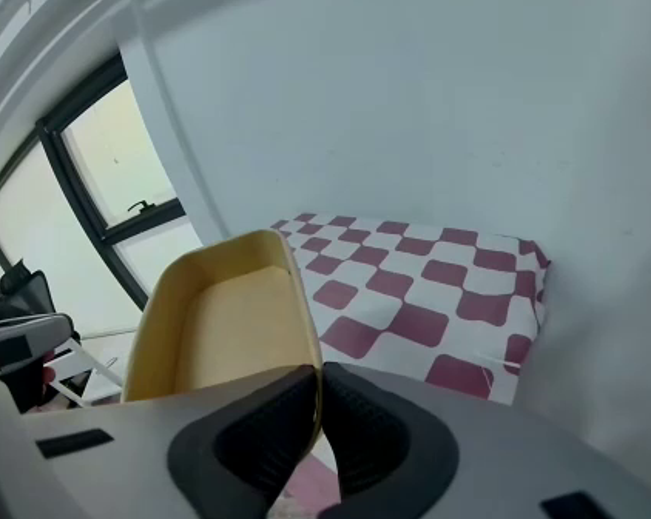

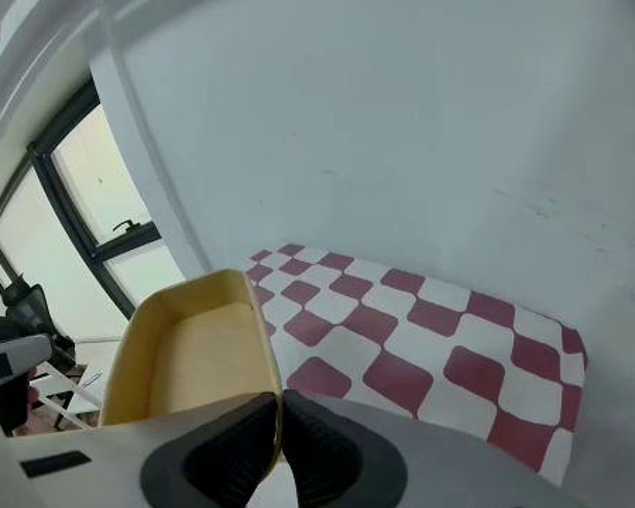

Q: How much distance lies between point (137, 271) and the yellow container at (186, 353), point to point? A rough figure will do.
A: about 140 centimetres
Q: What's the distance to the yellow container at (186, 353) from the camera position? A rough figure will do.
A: about 14 centimetres
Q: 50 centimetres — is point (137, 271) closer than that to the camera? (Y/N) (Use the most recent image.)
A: N
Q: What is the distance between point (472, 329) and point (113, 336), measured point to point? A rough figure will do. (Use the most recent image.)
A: about 247 centimetres
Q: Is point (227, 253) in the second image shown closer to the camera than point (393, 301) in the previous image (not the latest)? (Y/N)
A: N
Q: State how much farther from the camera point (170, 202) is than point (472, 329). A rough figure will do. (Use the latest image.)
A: about 34 centimetres
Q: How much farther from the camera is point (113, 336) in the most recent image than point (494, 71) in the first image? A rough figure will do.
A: 98 centimetres
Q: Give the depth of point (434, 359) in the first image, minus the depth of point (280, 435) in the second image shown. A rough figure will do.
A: 22 centimetres
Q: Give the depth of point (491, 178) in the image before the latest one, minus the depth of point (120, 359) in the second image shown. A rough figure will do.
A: 44 centimetres
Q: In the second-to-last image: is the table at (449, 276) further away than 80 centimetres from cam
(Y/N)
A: N
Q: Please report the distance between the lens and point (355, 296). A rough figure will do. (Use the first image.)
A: about 45 centimetres
